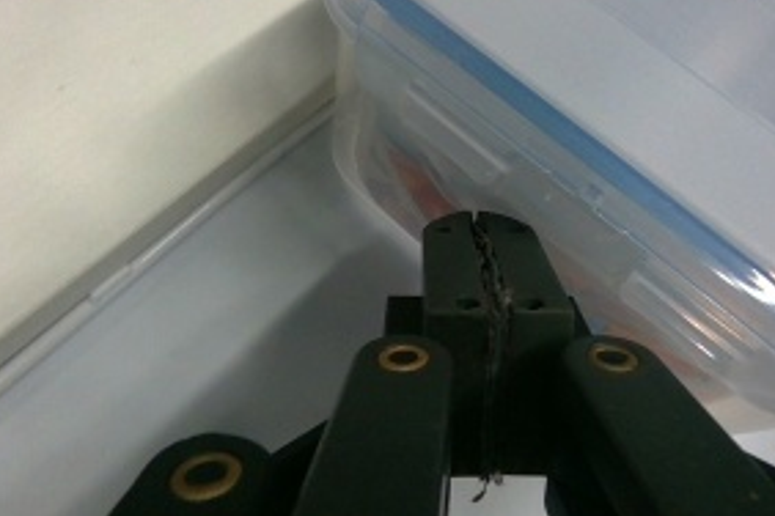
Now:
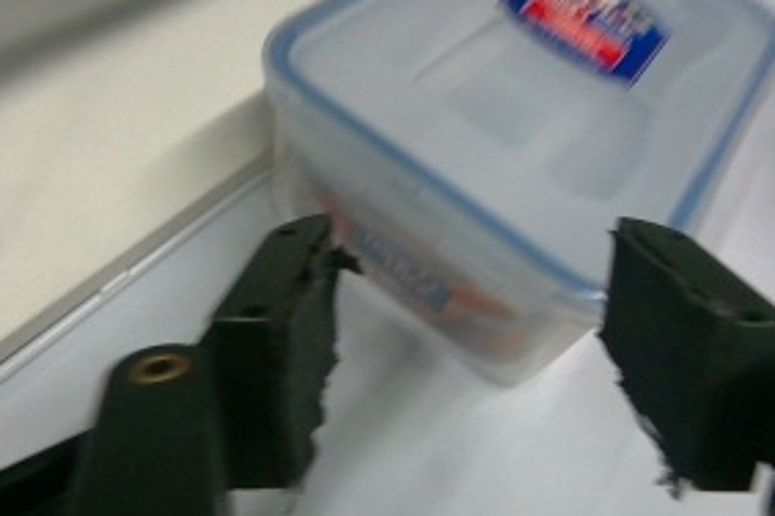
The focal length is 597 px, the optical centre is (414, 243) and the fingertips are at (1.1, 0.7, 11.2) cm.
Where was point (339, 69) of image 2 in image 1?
out of view
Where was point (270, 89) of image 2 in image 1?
out of view
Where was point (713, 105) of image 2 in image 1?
out of view
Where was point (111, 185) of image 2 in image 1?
[102, 140]
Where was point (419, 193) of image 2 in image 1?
[601, 194]
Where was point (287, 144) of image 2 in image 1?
[356, 81]
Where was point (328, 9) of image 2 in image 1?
out of view
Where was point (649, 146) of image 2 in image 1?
out of view
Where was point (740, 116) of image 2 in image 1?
out of view
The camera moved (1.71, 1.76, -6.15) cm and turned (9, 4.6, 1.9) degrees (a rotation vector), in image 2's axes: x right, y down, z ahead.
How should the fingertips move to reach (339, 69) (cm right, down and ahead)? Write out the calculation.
Same point in image 1: out of view, so can't triangulate
Depth by eye: about 15.8 cm
Right of the camera = (x - centre x) * depth / focal length = (339 - 414) * 15.8 / 597 = -2.0 cm
Down from the camera = (y - centre y) * depth / focal length = (69 - 243) * 15.8 / 597 = -4.6 cm
Offset = (right, down, depth) - fingertips = (-2.0, -4.6, 15.8) - (1.1, 0.7, 11.2) = (-3.1, -5.3, 4.6) cm
Between the fingers? no
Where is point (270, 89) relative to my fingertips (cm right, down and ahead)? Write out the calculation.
Same point in image 1: out of view, so can't triangulate
Depth by eye: about 15.7 cm
Right of the camera = (x - centre x) * depth / focal length = (270 - 414) * 15.7 / 597 = -3.8 cm
Down from the camera = (y - centre y) * depth / focal length = (89 - 243) * 15.7 / 597 = -4.0 cm
Offset = (right, down, depth) - fingertips = (-3.8, -4.0, 15.7) - (1.1, 0.7, 11.2) = (-4.9, -4.7, 4.5) cm
Between the fingers? no
